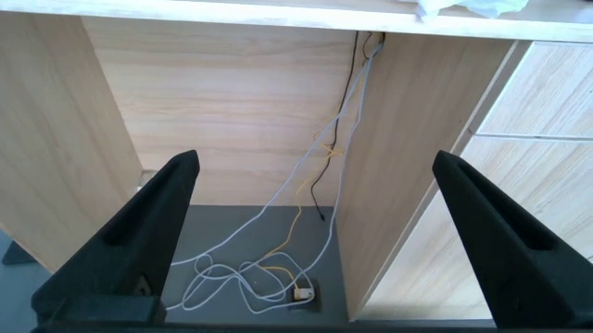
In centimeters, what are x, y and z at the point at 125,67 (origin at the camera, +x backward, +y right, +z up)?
(-85.4, -46.5, 30.2)

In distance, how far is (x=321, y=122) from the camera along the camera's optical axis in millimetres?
1005

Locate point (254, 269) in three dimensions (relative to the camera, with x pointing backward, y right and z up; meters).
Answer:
(-1.132, -0.151, -0.330)

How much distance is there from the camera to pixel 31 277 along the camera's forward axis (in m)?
1.076

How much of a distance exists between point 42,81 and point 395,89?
0.752m

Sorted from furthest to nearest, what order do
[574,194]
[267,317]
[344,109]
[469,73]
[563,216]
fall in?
[267,317] > [344,109] > [563,216] > [574,194] > [469,73]

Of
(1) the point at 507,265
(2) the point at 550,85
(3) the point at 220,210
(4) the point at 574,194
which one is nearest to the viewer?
(1) the point at 507,265

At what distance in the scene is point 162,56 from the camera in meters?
0.836

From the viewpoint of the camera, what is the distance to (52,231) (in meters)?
0.719

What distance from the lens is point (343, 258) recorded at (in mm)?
1130

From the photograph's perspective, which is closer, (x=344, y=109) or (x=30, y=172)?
(x=30, y=172)

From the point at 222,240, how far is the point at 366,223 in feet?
1.904

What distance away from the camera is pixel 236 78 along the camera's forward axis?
2.912ft

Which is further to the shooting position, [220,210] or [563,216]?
[220,210]

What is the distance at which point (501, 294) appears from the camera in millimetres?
92

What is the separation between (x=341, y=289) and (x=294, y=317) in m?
0.190

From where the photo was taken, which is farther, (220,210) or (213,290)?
(220,210)

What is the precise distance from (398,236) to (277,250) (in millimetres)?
604

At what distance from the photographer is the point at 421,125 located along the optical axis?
22.68 inches

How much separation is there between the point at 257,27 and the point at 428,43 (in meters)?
0.436

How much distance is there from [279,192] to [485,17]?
0.996m

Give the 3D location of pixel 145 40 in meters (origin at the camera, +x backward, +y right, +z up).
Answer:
(-0.804, -0.389, 0.354)

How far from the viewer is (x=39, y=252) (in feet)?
2.288
